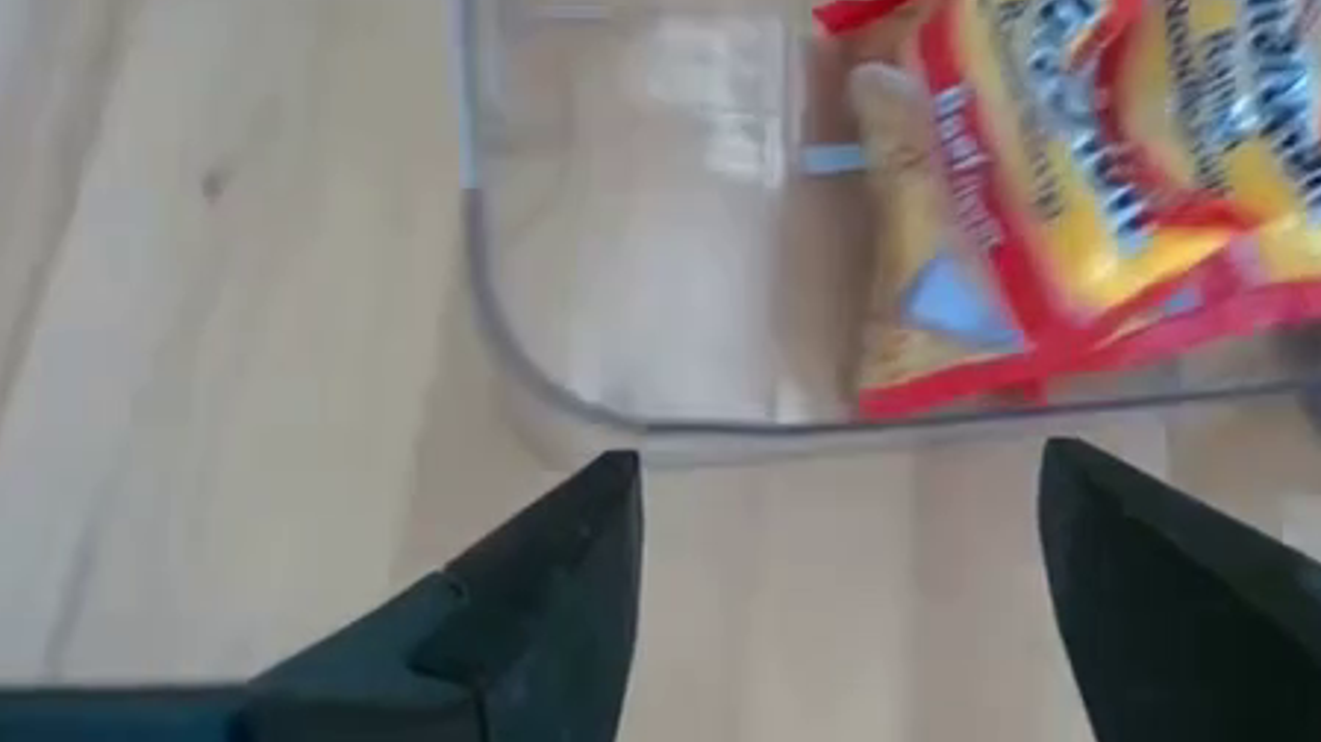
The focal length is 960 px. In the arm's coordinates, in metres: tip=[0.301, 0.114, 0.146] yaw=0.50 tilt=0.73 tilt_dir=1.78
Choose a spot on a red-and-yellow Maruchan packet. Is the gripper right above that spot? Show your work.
Red-and-yellow Maruchan packet: at (1228, 116)
Going straight down, the gripper lands at: (639, 595)
Offset right in the image ≈ 0.126 m
Offset up in the image ≈ 0.110 m
Image right, in the arm's axes = (cos(yaw), sin(yaw)) = (cos(0.50), sin(0.50)) = (0.878, 0.479)
Image up, in the arm's axes = (-sin(yaw), cos(yaw)) = (-0.479, 0.878)
Move = offset right × image right + offset up × image up = 0.126 × (0.878, 0.479) + 0.110 × (-0.479, 0.878) = (0.058, 0.157) m
Target = tip + move = (0.301, 0.114) + (0.058, 0.157) = (0.359, 0.271) m
Length of the move = √(0.058² + 0.157²) = 0.167 m
Lined up (within 0.02 m)? 0.167 ≥ 0.02, so no
